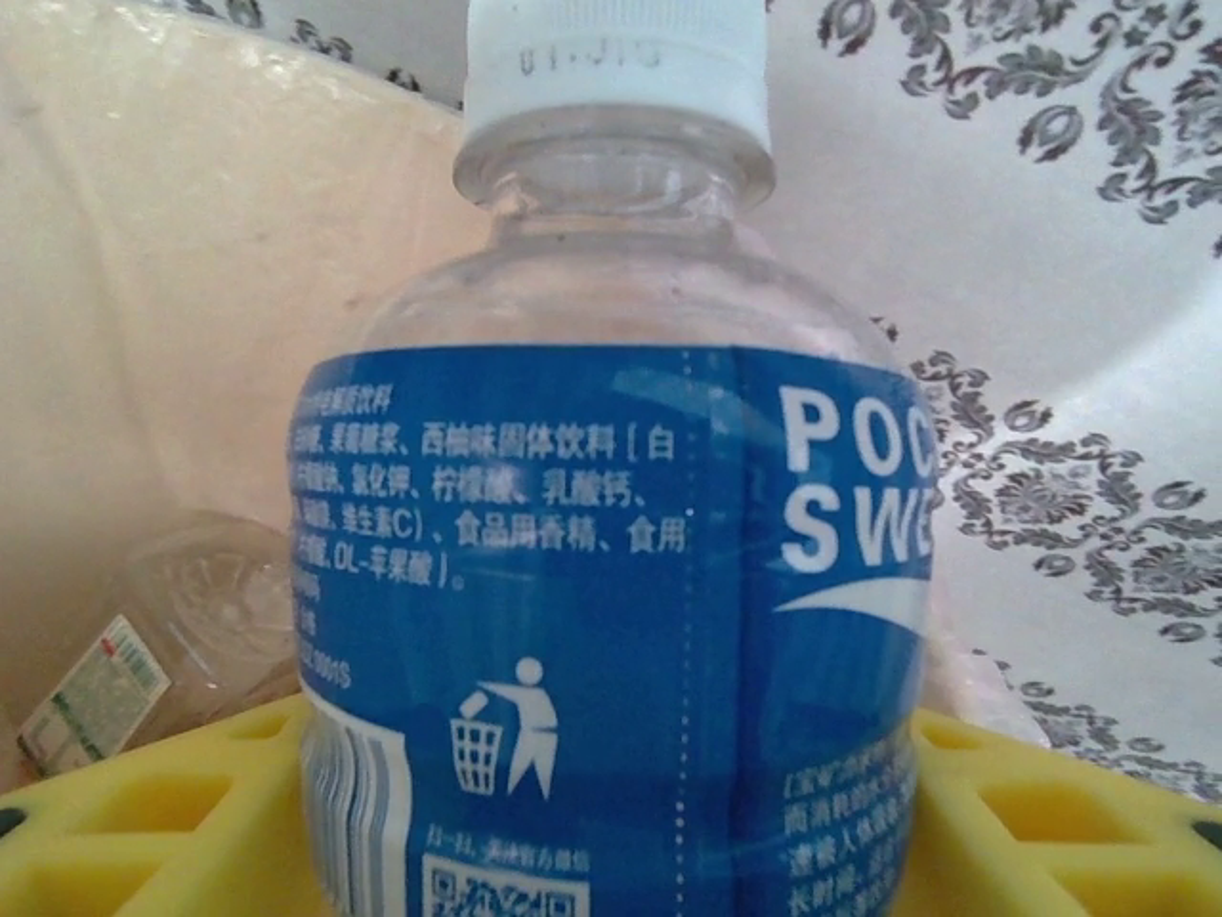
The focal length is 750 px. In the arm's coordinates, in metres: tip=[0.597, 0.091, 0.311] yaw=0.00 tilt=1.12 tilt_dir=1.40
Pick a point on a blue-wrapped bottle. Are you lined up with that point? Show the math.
Blue-wrapped bottle: at (611, 535)
Going straight down, the gripper lands at: (604, 739)
Gap right in the image ≈ -0.017 m
Gap up in the image ≈ -0.001 m
Image right, in the arm's axes = (cos(yaw), sin(yaw)) = (cos(0.00), sin(0.00)) = (1.000, 0.000)
Image up, in the arm's axes = (-sin(yaw), cos(yaw)) = (0.000, 1.000)
Move = gap right × image right + gap up × image up = -0.017 × (1.000, 0.000) + (-0.001) × (0.000, 1.000) = (-0.017, -0.001) m
New position = tip + move = (0.597, 0.091) + (-0.017, -0.001) = (0.580, 0.090) m
Distance to move = √((-0.017)² + (-0.001)²) = 0.017 m
Lined up (within 0.02 m)? 0.017 < 0.02, so yes
